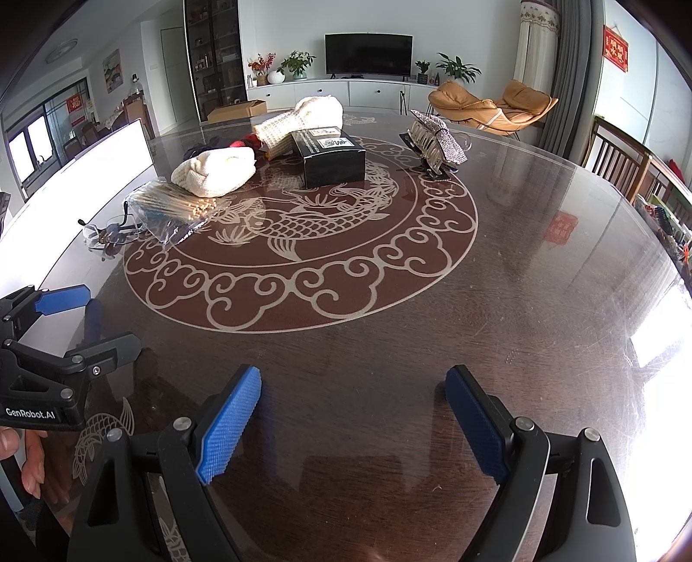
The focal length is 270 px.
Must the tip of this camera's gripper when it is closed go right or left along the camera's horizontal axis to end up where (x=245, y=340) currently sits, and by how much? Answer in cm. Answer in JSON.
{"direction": "left", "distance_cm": 5.6}

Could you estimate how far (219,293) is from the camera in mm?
150

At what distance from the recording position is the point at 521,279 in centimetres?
15.6

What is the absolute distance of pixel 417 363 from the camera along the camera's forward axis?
0.12 meters

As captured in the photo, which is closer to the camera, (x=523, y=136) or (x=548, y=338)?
(x=548, y=338)

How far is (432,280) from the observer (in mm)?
155

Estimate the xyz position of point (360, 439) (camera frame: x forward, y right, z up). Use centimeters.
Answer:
(10.1, 0.5, -6.0)

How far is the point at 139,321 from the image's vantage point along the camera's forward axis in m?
0.14

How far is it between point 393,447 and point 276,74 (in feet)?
10.42

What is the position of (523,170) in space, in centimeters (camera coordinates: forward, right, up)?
(28.6, 24.7, 18.1)

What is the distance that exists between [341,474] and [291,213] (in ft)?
0.60

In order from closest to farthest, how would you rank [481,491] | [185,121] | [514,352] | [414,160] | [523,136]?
[481,491], [514,352], [414,160], [523,136], [185,121]

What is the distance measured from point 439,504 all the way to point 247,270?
0.17 m

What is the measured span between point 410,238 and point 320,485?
0.519 feet

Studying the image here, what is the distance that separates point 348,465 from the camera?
3.67 inches

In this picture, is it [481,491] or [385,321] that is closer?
[481,491]

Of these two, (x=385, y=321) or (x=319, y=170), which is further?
(x=319, y=170)

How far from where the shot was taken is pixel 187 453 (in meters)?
0.05

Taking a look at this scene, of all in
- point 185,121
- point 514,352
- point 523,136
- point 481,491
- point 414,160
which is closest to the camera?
point 481,491

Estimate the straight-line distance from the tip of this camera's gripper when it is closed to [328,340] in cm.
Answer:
1.9

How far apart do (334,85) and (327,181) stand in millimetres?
2648

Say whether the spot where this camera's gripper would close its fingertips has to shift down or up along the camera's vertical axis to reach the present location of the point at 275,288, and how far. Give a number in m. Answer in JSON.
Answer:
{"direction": "up", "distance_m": 0.042}

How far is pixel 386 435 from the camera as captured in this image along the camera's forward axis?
0.10m

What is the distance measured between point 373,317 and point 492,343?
67mm

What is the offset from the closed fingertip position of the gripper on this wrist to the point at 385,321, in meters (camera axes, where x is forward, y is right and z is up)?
(0.008, 0.017, 0.024)

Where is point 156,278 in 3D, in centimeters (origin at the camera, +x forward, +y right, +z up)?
(16.0, -14.5, 1.5)

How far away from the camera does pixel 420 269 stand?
0.527 ft
